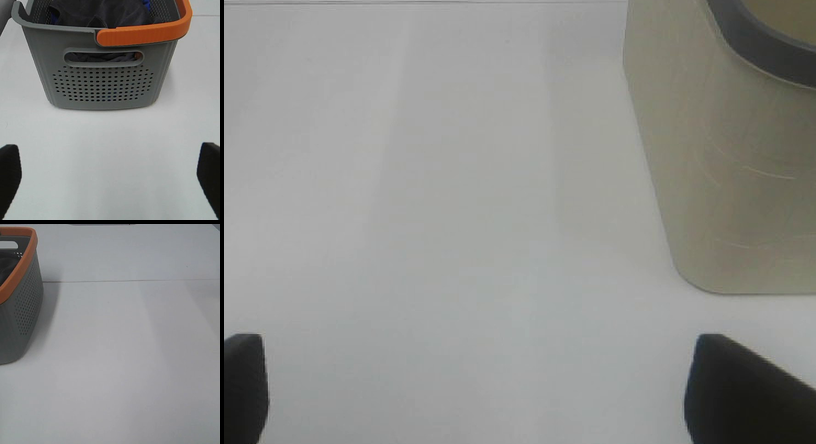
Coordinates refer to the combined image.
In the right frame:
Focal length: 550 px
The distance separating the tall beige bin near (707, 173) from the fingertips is 26.6 centimeters.
